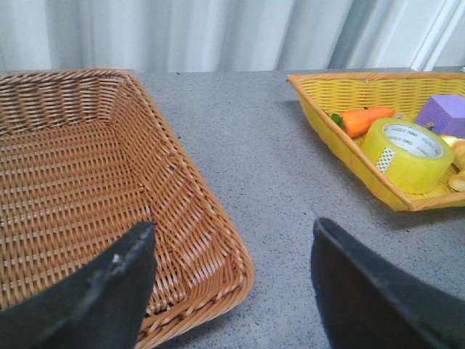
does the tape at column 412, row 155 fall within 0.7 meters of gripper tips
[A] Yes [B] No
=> A
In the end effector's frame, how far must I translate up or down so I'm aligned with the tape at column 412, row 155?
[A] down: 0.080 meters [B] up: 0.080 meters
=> A
